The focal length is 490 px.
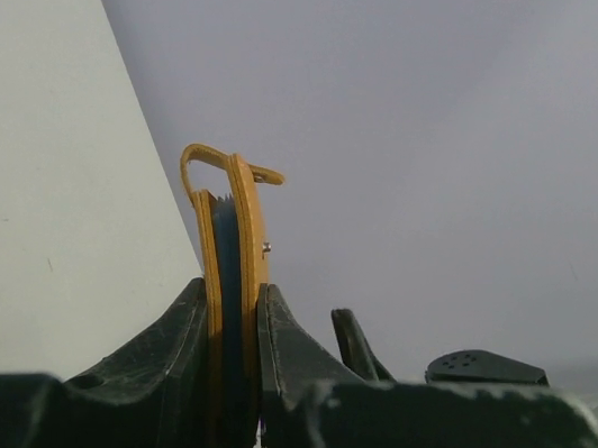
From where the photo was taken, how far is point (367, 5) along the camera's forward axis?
0.706 m

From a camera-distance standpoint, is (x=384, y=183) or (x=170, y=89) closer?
(x=384, y=183)

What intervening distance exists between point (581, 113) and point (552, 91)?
0.047 m

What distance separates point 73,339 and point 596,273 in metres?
0.693

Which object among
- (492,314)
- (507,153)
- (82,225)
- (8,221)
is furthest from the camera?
(492,314)

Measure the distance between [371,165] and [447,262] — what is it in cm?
18.6

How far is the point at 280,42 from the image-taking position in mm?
747

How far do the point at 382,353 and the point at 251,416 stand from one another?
0.733 metres

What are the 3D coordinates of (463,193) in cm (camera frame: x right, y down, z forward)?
(23.6, -4.3, 72.7)

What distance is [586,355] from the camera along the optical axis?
0.738 metres

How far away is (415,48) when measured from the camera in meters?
0.702

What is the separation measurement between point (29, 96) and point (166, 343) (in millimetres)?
582

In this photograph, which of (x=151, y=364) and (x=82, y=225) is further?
(x=82, y=225)

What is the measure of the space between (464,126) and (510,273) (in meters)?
0.225

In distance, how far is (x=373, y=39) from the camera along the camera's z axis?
2.340 feet

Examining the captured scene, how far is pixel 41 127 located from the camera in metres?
0.563

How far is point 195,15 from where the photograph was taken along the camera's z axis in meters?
0.771

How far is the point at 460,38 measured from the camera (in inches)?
27.00

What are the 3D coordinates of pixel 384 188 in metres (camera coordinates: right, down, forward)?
(0.128, -0.054, 0.752)

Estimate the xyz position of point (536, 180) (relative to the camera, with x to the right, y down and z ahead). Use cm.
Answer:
(32.6, -6.0, 70.1)

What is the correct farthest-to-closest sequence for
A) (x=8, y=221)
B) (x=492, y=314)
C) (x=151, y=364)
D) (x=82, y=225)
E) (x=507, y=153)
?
(x=492, y=314)
(x=507, y=153)
(x=82, y=225)
(x=8, y=221)
(x=151, y=364)

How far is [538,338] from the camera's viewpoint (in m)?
0.749

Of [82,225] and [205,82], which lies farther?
[205,82]
